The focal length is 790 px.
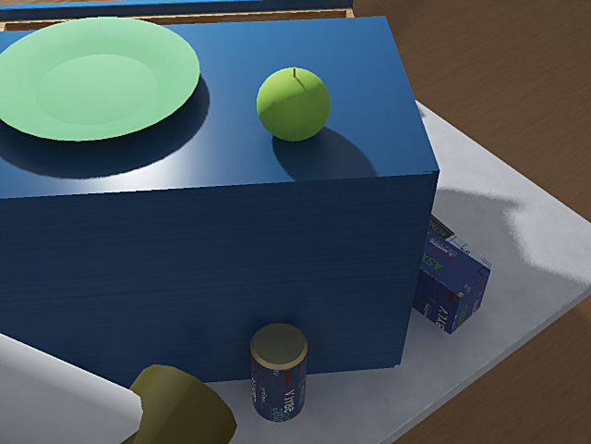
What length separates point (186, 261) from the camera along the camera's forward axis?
0.842m

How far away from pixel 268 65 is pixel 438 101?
1810 millimetres

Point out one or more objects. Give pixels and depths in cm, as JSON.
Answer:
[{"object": "box", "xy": [449, 284], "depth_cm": 102.8}, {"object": "plate", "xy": [95, 79], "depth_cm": 88.1}]

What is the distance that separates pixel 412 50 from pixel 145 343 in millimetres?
2142

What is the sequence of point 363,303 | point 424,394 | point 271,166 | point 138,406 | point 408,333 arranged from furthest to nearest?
point 408,333
point 424,394
point 363,303
point 271,166
point 138,406

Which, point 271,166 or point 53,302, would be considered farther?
point 53,302

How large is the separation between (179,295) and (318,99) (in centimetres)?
27.4

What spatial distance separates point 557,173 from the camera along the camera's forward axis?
2.396 m

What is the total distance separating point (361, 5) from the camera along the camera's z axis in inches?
120.42

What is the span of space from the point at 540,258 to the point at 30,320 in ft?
2.382

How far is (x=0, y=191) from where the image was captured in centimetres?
75.7

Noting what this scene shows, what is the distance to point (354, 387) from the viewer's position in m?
1.011

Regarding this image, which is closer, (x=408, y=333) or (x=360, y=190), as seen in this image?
(x=360, y=190)

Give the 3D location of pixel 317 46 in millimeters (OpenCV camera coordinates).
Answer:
(26, -210, 943)

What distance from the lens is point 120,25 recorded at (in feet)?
3.052

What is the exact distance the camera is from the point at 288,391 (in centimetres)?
92.3

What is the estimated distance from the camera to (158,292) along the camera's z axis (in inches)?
34.39

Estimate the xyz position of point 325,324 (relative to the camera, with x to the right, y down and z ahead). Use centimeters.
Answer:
(3.6, 12.3, 94.9)
